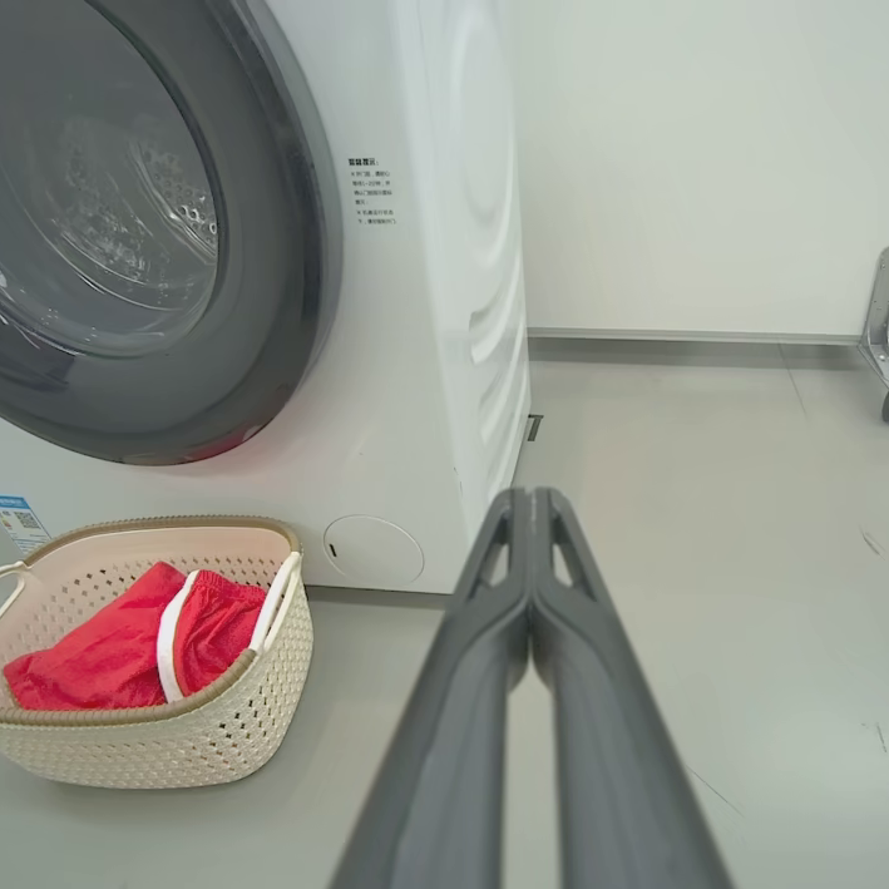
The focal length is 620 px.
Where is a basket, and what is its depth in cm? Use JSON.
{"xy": [196, 741], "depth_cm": 46.3}
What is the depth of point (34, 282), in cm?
53.8
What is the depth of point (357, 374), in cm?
50.4
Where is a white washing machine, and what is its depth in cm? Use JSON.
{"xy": [162, 198], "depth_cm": 47.1}
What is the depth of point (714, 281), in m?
0.973
